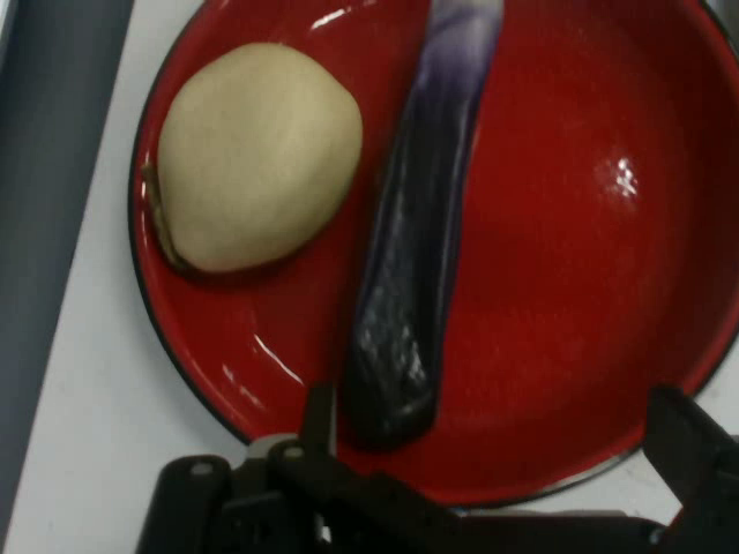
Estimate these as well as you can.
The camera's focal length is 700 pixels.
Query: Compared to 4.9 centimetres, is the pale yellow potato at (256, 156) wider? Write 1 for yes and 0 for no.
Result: 1
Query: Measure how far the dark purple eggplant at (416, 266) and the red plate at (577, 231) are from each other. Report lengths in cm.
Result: 7.6 centimetres
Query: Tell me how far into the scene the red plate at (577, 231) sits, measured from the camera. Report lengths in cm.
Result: 28.8 centimetres
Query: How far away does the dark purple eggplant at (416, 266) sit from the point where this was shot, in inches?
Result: 10.2 inches
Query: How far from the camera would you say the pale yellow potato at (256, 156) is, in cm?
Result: 24.8 centimetres
